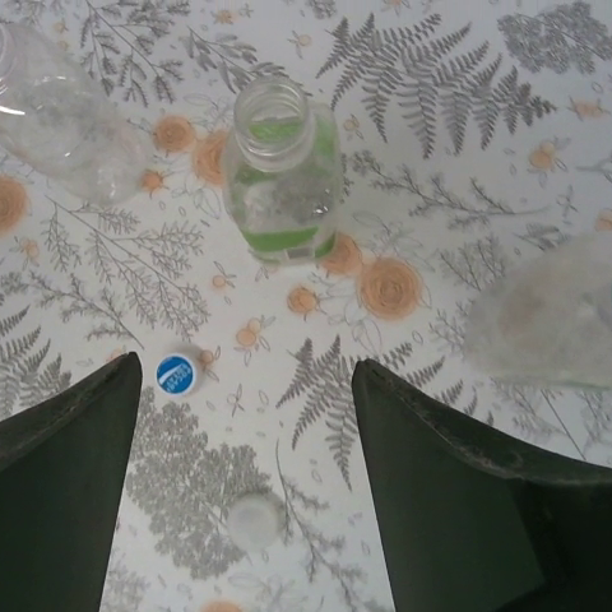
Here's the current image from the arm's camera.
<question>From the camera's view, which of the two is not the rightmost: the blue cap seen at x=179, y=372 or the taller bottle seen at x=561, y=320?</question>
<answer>the blue cap</answer>
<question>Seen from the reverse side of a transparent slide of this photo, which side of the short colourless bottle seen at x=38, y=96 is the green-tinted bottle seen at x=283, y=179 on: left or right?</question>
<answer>left</answer>
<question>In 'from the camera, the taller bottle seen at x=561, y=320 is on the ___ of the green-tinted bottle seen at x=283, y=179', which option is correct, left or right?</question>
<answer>right</answer>
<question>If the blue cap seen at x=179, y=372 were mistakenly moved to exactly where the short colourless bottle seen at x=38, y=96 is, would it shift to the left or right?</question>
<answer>left</answer>
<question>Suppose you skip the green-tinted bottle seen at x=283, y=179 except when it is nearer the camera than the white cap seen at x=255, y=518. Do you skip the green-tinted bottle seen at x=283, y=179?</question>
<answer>no</answer>
